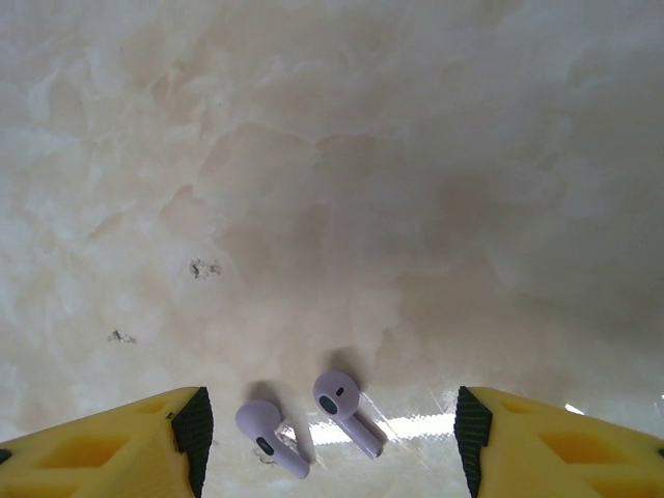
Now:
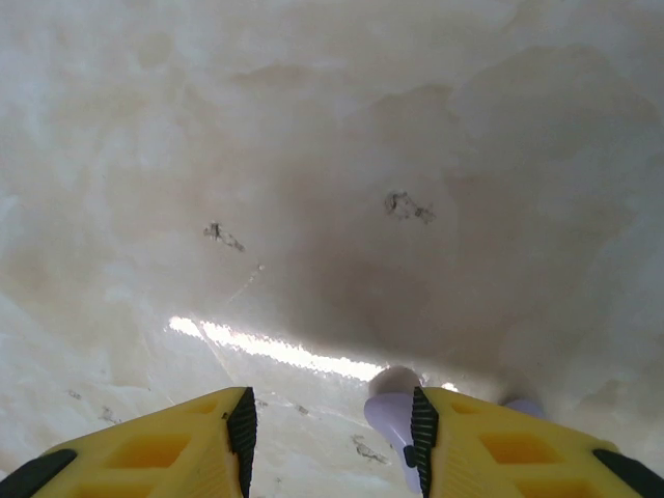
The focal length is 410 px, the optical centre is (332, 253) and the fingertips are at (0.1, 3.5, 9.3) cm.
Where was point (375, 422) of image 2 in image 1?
[247, 431]
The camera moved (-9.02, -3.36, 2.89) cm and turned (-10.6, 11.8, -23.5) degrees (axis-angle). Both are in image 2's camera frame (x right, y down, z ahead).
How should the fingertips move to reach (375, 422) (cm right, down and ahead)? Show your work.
Match in image 1: (247, 431)
Lens distortion: small
With the camera's turn undone = (247, 431) rotated by (10.6, -11.8, 23.5) degrees = (111, 293)
Shift in x = 111 - 375 = -264 px
Pixels from centre = 111 - 332 = -221 px
Depth = (focal length * move right - pixels from centre * move ahead) / shift = (410 * (-9.02) - (-221) * 2.89) / (-264) = (-3698.2 - (-638.69)) / (-264) = -3059.51 / (-264) = 11.6 cm
Right of the camera = (x - centre x) * depth / focal length = (375 - 332) * 11.6 / 410 = 1.2 cm
Down from the camera = (y - centre y) * depth / focal length = (422 - 253) * 11.6 / 410 = 4.8 cm
Offset = (right, down, depth) - fingertips = (1.2, 4.8, 11.6) - (0.1, 3.5, 9.3) = (1.1, 1.3, 2.3) cm
Between the fingers? no
